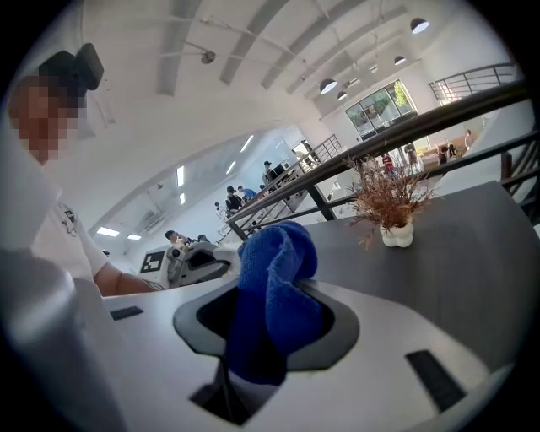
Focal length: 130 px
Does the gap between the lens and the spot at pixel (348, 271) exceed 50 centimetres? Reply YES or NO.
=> NO
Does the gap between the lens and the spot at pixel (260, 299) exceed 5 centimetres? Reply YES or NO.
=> YES
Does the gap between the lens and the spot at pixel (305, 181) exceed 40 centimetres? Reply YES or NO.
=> YES
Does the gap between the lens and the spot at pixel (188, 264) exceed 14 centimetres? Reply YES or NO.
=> YES
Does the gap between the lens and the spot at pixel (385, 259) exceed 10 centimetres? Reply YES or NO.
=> YES
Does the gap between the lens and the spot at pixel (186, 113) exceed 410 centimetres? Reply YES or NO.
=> NO
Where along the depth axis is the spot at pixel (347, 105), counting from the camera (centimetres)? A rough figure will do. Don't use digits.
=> Four hundred forty-one centimetres
